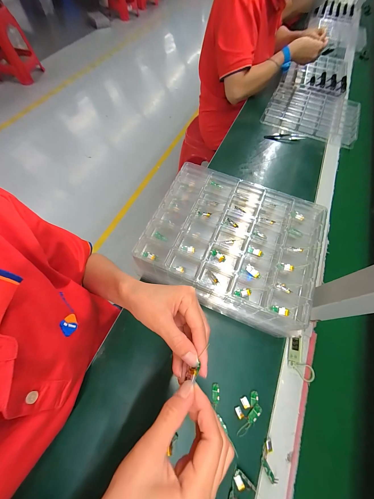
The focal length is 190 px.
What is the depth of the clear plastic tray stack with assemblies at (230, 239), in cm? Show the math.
Endpoints: (134, 246), (310, 316)
Real span ≈ 35.5 cm
Span in pixels = √((310 - 134)² + (316 - 246)²) = 189 px
Depth = focal length × real span / span in pixels = 190 × 35.5 / 189 = 35.7 cm
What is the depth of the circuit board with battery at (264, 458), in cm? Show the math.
Endpoints: (266, 438), (274, 484)
Real span ≈ 6.8 cm
Span in pixels = √((274 - 266)² + (484 - 438)²) = 47 px
Depth = focal length × real span / span in pixels = 190 × 6.8 / 47 = 27.5 cm
